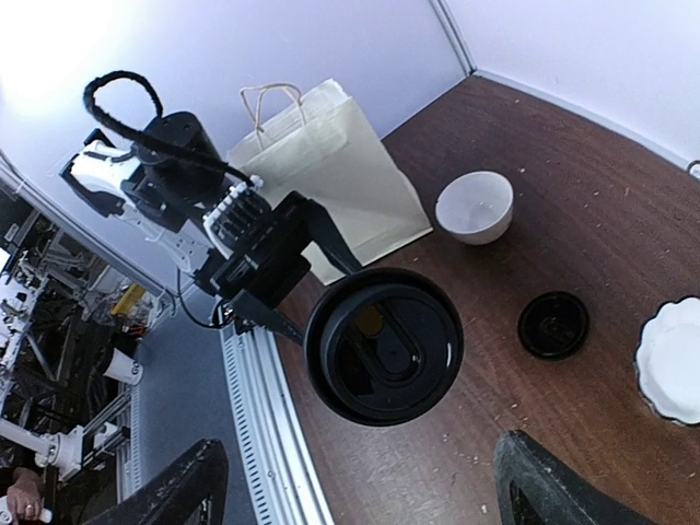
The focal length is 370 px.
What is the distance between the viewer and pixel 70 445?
770 mm

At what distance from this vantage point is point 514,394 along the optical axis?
390mm

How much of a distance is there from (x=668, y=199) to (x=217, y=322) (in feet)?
2.88

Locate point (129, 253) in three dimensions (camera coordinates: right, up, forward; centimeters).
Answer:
(-58.2, 1.7, 83.7)

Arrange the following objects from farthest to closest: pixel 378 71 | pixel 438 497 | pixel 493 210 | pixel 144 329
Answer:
pixel 144 329
pixel 378 71
pixel 493 210
pixel 438 497

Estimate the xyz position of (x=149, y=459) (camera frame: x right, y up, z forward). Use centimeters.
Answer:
(-45.3, -44.0, 64.7)

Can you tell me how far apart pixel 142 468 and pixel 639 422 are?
901 millimetres

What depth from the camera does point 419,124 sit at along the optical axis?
0.81 m

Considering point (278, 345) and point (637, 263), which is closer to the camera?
point (637, 263)

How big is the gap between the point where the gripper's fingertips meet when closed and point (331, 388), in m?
0.09

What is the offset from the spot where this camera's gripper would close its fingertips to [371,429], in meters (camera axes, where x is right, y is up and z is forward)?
(0.019, -0.172, 0.369)

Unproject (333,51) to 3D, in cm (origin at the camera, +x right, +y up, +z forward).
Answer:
(-5.0, 46.5, 74.3)

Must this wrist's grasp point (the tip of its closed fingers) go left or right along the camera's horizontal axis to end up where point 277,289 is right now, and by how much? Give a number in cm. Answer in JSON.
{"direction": "left", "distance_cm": 6.8}

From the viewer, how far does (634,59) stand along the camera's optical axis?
1.275 feet

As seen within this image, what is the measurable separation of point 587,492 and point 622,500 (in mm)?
358

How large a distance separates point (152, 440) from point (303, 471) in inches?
17.49

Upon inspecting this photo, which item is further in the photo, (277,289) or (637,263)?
(637,263)

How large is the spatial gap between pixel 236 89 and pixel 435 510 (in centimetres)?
82.9

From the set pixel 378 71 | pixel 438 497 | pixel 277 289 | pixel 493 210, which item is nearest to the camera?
pixel 277 289

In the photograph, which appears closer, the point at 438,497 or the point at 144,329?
the point at 438,497

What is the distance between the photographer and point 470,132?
69.4 centimetres

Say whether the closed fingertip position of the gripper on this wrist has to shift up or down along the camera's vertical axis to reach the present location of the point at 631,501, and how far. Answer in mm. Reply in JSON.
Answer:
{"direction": "down", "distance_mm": 191}

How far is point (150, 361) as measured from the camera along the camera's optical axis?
85.9 centimetres

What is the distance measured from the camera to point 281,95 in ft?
2.50

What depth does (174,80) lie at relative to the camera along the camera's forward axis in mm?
652

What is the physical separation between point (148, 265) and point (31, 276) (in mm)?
3828

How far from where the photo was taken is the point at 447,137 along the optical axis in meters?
0.72
